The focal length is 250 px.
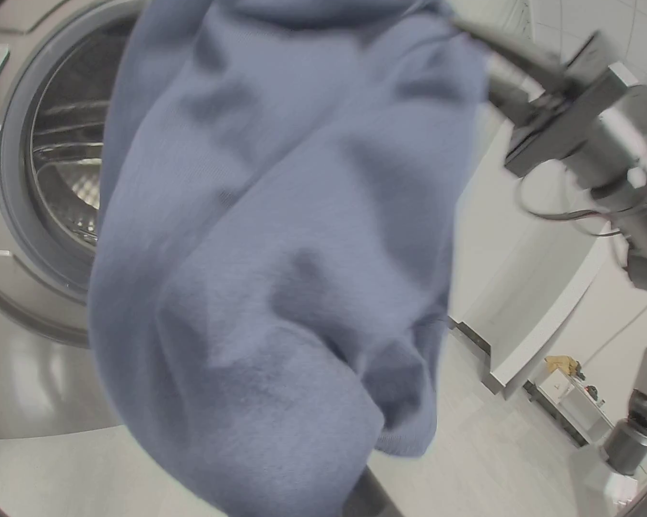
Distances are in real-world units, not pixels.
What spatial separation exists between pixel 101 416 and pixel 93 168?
1.440 feet

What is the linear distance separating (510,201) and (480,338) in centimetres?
137.8

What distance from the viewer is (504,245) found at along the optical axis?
205.1 centimetres

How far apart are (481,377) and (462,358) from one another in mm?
210

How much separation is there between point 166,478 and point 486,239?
2.650 metres

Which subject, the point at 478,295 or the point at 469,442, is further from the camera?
the point at 478,295

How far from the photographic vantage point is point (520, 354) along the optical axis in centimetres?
133.2

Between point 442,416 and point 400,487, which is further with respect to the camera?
point 442,416

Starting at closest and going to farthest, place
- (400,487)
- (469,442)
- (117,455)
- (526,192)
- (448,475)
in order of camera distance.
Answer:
(117,455)
(400,487)
(448,475)
(469,442)
(526,192)

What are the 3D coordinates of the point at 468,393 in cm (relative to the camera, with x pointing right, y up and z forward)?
(85.3, -75.2, 119.4)

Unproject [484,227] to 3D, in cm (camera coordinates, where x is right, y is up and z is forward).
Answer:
(150.9, 32.4, 213.5)

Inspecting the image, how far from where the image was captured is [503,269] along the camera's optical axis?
81.37 inches

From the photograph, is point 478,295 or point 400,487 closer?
point 400,487

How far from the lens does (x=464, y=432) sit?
84.0 cm

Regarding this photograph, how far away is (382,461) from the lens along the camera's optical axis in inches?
21.34

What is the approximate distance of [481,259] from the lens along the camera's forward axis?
2158 millimetres

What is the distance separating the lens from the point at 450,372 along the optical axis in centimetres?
131.4

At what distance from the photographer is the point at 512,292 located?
203.5 cm

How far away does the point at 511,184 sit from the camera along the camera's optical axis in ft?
6.470

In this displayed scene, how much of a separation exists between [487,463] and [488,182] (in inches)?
88.98

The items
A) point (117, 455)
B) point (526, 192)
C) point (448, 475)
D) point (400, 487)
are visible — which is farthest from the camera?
point (526, 192)

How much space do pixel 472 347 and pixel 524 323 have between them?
0.668 m

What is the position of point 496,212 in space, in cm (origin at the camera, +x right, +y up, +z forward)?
(160.8, 46.9, 207.4)
